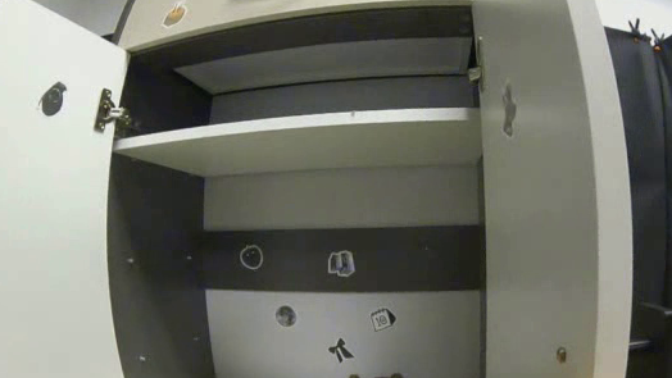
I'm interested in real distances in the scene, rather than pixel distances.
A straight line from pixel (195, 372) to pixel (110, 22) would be 1.286 meters long.
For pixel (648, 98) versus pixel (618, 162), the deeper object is pixel (648, 98).
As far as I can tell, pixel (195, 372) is 0.651 meters from the camera.
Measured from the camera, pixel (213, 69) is 0.646 meters away.
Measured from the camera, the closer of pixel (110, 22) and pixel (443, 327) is pixel (443, 327).
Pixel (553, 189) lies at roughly 0.173 meters from the camera.
